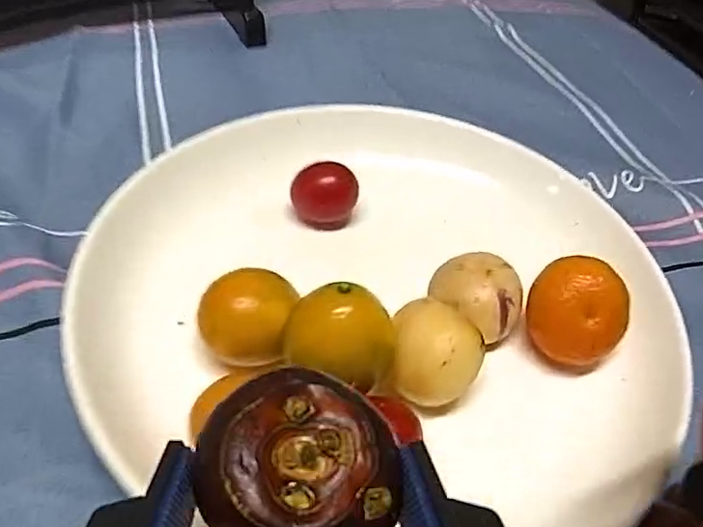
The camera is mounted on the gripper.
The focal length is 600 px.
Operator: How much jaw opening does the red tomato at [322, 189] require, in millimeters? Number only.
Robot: 30
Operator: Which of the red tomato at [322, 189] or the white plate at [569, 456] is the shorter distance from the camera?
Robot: white plate
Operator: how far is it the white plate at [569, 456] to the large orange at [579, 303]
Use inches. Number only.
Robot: 2.3
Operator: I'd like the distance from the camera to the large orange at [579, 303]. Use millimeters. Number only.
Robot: 212
